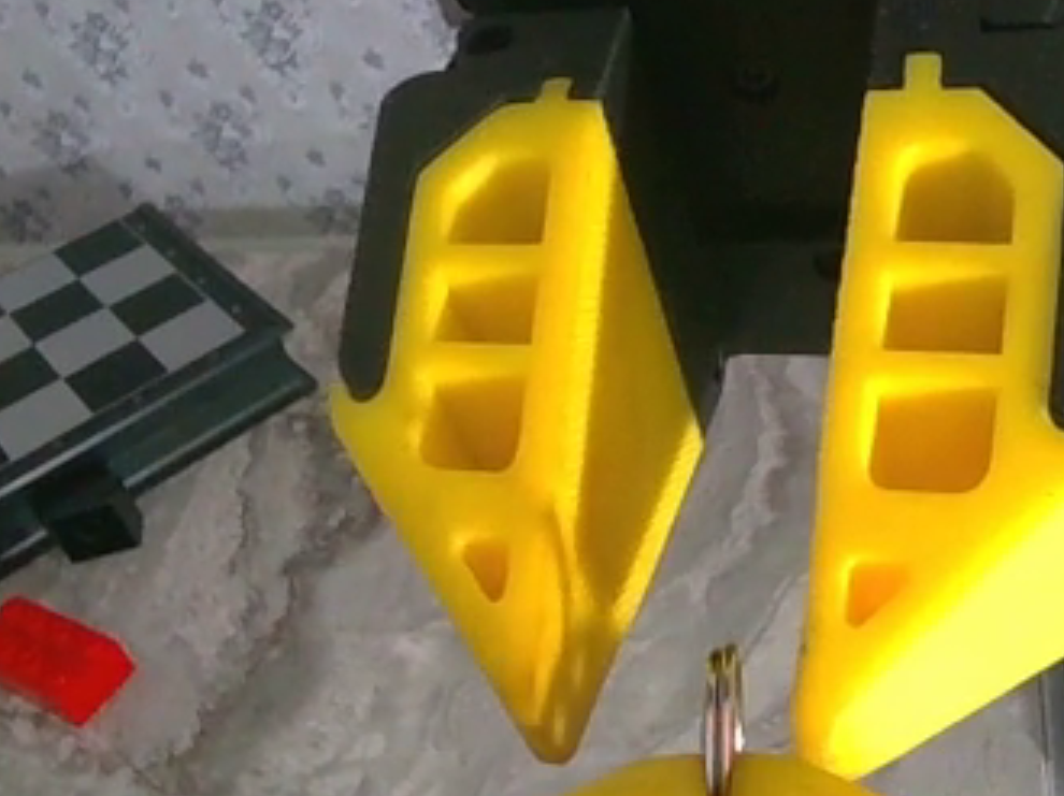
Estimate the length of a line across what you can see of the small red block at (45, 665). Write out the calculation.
Physical span ≈ 3.3 cm
Opposite edges: (29, 697), (69, 620)
Apparent span = √((69 − 29)² + (697 − 620)²) = 87 px
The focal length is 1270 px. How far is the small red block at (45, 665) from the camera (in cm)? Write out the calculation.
Distance = focal length × physical span / apparent span = 1270 × 3.3 / 87 = 48.2 cm
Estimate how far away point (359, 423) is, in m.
0.12
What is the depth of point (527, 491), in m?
0.12
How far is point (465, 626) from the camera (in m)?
0.12
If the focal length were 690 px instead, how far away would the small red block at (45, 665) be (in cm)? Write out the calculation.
Distance = focal length × physical span / apparent span = 690 × 3.3 / 87 = 26.2 cm
